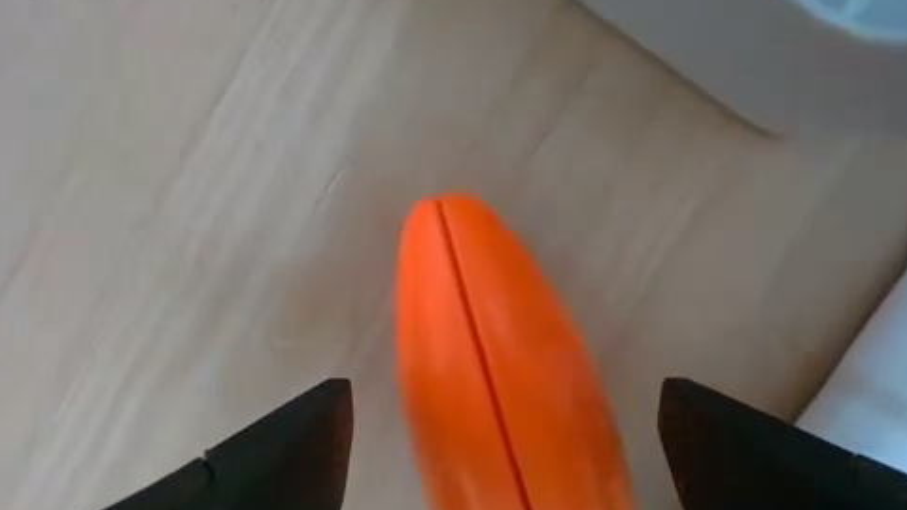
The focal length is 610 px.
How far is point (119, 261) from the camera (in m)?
0.125
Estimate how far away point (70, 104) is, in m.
0.119
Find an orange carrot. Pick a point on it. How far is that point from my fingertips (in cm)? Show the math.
Where the fingertips would meet: pixel (513, 412), depth ≈ 11.0 cm
Orange carrot: pixel (490, 318), depth ≈ 10.2 cm
Forward = object depth − fingertip depth = 10.2 − 11.0 = -0.8 cm
Right of the fingertips ≈ -0.5 cm
Down from the fingertips ≈ -1.7 cm
Total distance = √(forward² + right² + down²) = √((-0.8)² + (-0.5)² + (-1.7)²) = 1.9 cm
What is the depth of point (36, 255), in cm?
12.4
